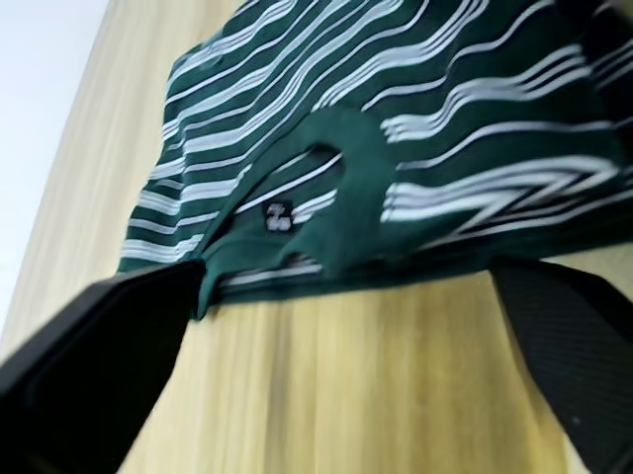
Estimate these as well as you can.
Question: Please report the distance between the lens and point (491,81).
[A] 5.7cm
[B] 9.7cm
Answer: B

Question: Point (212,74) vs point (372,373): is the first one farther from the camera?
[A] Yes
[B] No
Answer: A

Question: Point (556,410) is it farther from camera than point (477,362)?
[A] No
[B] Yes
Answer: A

